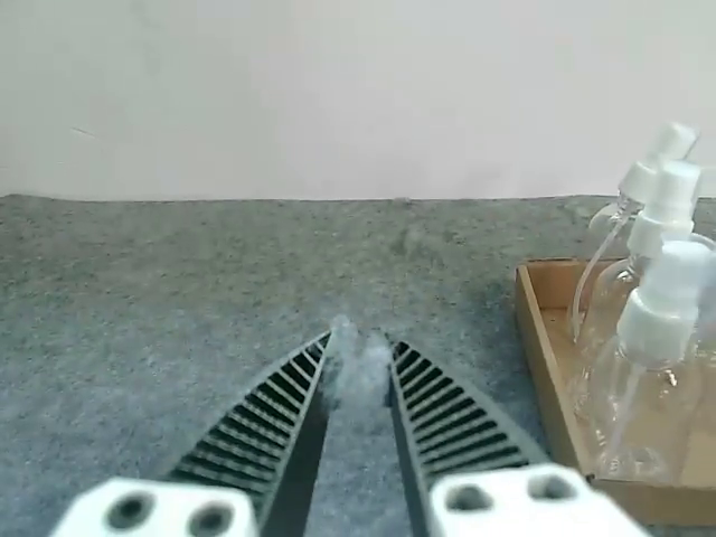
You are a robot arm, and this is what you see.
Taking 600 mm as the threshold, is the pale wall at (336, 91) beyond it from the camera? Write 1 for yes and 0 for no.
0
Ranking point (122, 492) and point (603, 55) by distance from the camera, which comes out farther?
Point (603, 55).
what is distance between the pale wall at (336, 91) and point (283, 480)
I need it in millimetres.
397 mm.
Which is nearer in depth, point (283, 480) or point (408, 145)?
Point (283, 480).
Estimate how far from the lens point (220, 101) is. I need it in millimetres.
454 mm.
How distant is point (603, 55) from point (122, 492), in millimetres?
445 mm.
